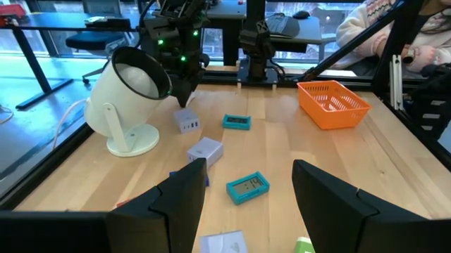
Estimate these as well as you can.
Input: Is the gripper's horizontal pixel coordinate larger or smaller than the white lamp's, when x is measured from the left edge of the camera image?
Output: larger
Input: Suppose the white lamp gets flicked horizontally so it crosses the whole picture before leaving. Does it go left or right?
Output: right
